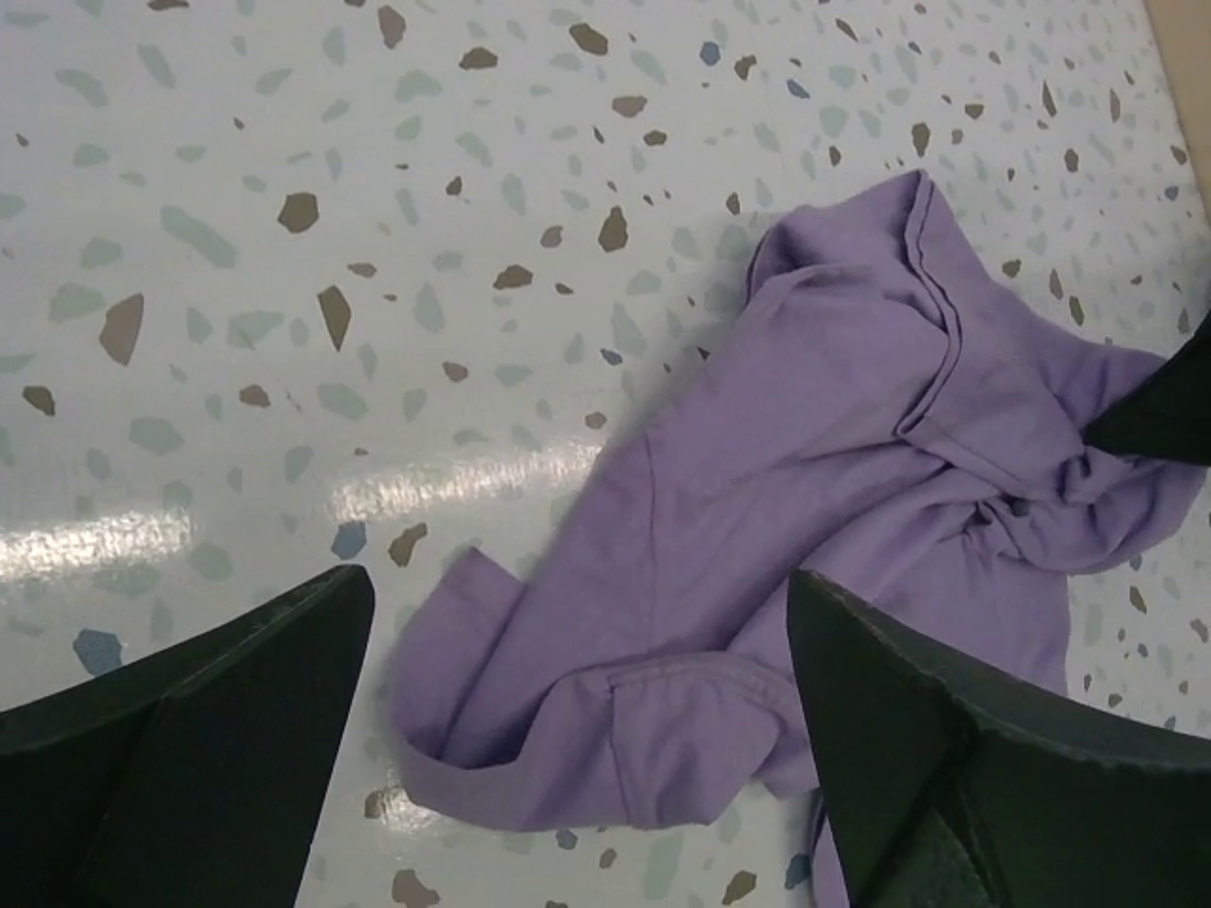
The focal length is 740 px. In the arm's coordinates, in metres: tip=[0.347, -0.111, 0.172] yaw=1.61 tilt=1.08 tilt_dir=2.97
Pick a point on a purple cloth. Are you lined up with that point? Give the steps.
Purple cloth: pixel (877, 436)
Going straight down, the gripper lands at: (445, 595)
Offset right in the picture ≈ 0.204 m
Offset up in the picture ≈ 0.079 m
Picture right, in the arm's axes = (cos(yaw), sin(yaw)) = (cos(1.61), sin(1.61)) = (-0.039, 0.999)
Picture up, in the arm's axes = (-sin(yaw), cos(yaw)) = (-0.999, -0.039)
Move = offset right × picture right + offset up × picture up = 0.204 × (-0.039, 0.999) + 0.079 × (-0.999, -0.039) = (-0.087, 0.201) m
Goal = tip + move = (0.347, -0.111) + (-0.087, 0.201) = (0.260, 0.090) m
Length of the move = √((-0.087)² + 0.201²) = 0.219 m
Lined up (within 0.02 m)? 0.219 ≥ 0.02, so no
